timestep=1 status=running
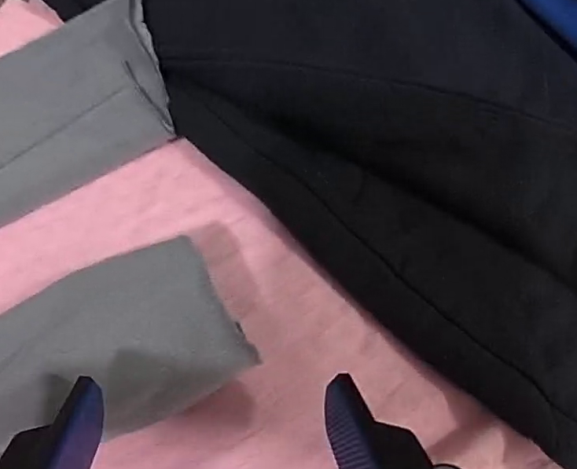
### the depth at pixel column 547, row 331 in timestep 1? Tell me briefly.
Pixel column 547, row 331 in timestep 1 sits about 6.9 inches away.

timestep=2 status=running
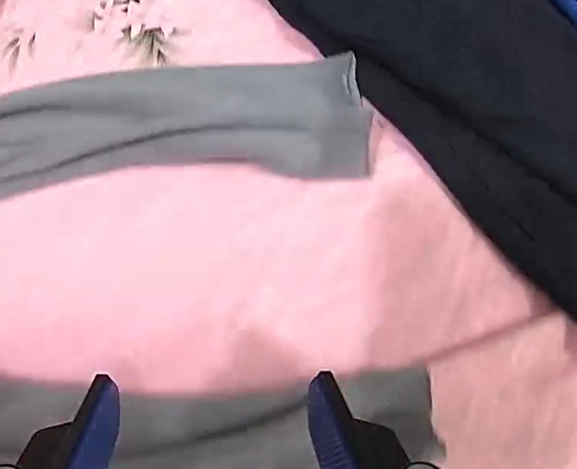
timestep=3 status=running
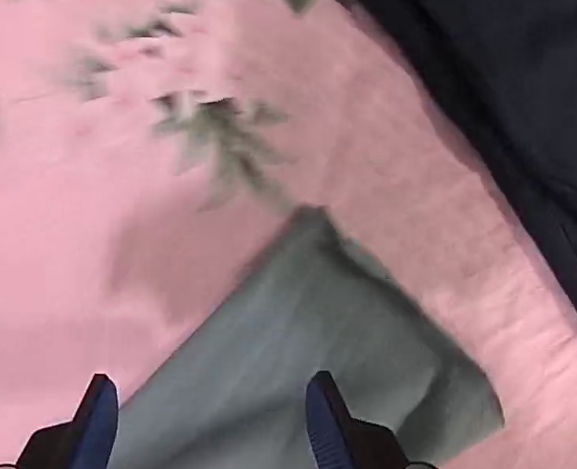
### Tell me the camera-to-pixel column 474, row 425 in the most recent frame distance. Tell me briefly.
It's 6.4 inches away.

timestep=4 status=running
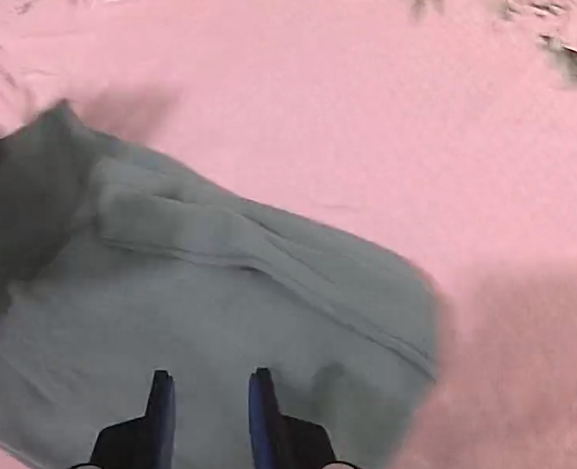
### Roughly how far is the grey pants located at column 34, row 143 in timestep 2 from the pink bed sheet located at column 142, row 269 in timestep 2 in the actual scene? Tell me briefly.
I get 4.4 inches.

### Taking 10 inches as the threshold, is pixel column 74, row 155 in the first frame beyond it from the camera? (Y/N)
N

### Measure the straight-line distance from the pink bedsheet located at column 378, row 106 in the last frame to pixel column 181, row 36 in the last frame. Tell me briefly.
About 5.7 inches, straight-line.

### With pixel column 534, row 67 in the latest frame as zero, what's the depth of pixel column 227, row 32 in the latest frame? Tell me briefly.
Approximately 1.8 inches.

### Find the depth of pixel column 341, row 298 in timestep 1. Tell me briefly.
It's 7.4 inches away.

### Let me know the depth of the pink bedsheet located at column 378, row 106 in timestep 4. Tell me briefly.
The camera is 9.9 inches from the pink bedsheet located at column 378, row 106 in timestep 4.

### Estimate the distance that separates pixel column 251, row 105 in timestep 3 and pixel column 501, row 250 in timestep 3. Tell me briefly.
The distance is about 4.3 inches.

